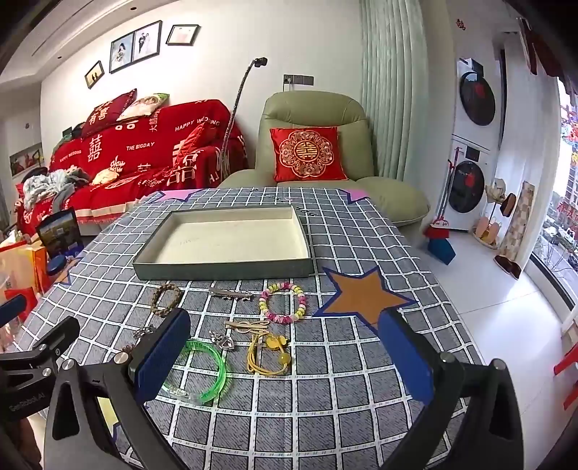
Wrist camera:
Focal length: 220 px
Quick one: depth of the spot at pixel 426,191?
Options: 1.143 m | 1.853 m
1.143 m
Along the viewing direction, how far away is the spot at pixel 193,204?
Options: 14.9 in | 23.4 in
23.4 in
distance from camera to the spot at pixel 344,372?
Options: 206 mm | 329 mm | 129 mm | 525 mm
206 mm
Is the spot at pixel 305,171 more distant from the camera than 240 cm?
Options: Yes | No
No
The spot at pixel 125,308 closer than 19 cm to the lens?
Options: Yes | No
No
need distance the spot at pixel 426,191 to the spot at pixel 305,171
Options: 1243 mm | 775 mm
775 mm
